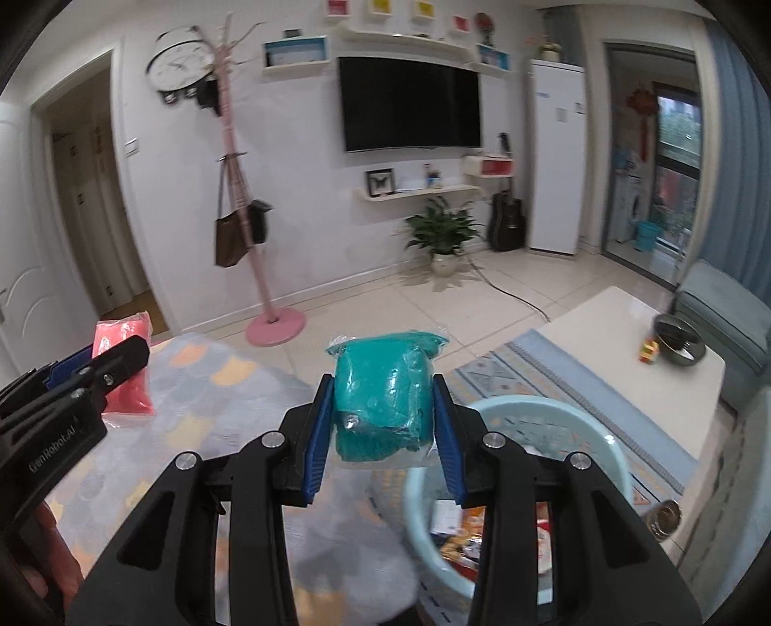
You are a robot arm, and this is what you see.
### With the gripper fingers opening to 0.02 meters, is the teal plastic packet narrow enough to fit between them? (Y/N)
N

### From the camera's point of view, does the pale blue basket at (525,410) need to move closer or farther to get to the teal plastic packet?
Closer

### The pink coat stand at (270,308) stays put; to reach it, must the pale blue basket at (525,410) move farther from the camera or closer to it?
Farther

